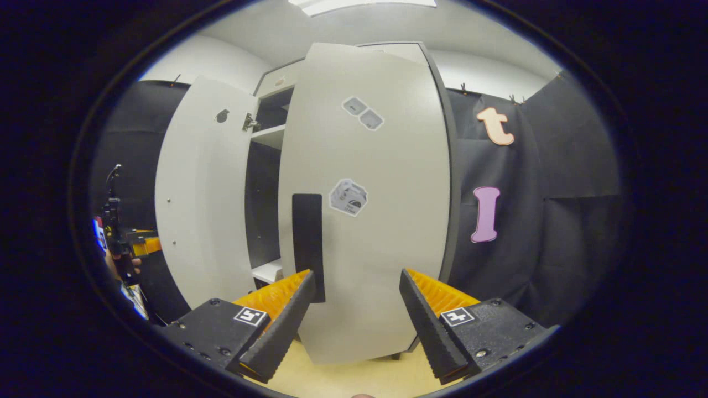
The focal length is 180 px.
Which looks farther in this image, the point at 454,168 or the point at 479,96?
the point at 479,96

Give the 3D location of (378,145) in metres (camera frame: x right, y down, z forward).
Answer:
(0.039, -0.111, 0.284)

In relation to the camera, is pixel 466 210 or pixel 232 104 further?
pixel 466 210

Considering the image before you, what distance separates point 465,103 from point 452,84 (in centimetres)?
17.6

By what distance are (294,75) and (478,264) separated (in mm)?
1169

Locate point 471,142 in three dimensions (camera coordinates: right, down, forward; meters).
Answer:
(0.567, -0.336, 0.682)

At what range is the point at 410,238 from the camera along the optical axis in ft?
0.92

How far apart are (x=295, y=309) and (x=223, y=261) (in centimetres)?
40.4

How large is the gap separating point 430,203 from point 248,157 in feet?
1.64

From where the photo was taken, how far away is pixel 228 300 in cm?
31.5

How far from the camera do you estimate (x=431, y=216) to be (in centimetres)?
26.9

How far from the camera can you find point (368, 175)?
29.0 centimetres

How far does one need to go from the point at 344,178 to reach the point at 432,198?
15.1 centimetres

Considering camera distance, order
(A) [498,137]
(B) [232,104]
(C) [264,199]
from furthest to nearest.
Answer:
1. (A) [498,137]
2. (C) [264,199]
3. (B) [232,104]

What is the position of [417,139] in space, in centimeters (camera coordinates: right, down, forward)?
(10.4, -12.2, 26.8)

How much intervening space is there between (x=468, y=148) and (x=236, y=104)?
37.54 inches

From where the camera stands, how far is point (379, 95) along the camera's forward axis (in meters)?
0.28

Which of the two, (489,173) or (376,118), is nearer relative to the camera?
(376,118)

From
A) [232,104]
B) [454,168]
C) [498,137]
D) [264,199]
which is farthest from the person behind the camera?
[498,137]

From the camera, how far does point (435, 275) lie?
0.885 feet

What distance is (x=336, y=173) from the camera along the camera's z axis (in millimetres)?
302

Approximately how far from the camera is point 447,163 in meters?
0.26

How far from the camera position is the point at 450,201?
10.38 inches
